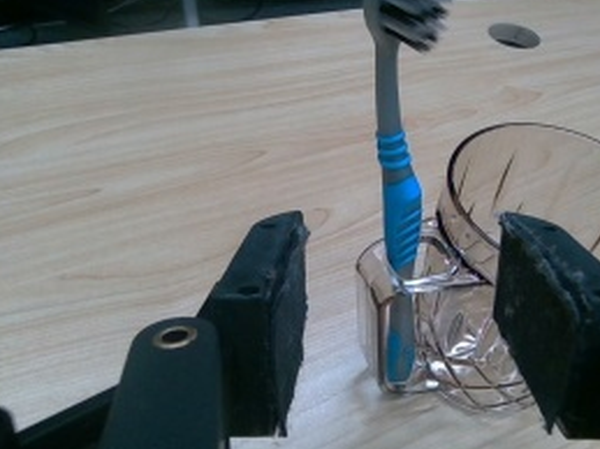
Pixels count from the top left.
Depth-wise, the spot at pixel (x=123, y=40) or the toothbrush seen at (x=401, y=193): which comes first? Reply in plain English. In the depth comparison of the spot at pixel (x=123, y=40) and the toothbrush seen at (x=401, y=193), the closer one is the toothbrush seen at (x=401, y=193).
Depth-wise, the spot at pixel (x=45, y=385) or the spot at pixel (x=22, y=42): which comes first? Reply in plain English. In the depth comparison of the spot at pixel (x=45, y=385) and the spot at pixel (x=22, y=42), the closer one is the spot at pixel (x=45, y=385).
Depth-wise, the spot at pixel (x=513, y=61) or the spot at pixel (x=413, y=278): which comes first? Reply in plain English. In the depth comparison of the spot at pixel (x=513, y=61) and the spot at pixel (x=413, y=278), the closer one is the spot at pixel (x=413, y=278).
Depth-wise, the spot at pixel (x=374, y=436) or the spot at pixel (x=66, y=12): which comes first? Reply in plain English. In the depth comparison of the spot at pixel (x=374, y=436) and the spot at pixel (x=66, y=12), the closer one is the spot at pixel (x=374, y=436).
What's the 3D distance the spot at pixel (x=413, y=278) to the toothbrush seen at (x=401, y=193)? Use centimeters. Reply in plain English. The distance from the spot at pixel (x=413, y=278) to the toothbrush seen at (x=401, y=193) is 3.3 cm.
